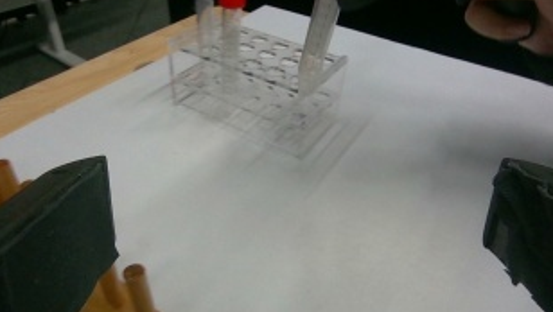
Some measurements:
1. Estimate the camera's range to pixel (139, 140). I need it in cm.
36.5 centimeters
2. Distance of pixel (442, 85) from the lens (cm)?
48.7 centimeters
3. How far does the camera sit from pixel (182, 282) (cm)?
25.6 centimeters
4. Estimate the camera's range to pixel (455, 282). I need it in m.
0.272 meters
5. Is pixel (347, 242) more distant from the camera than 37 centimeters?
No
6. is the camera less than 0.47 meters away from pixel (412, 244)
Yes
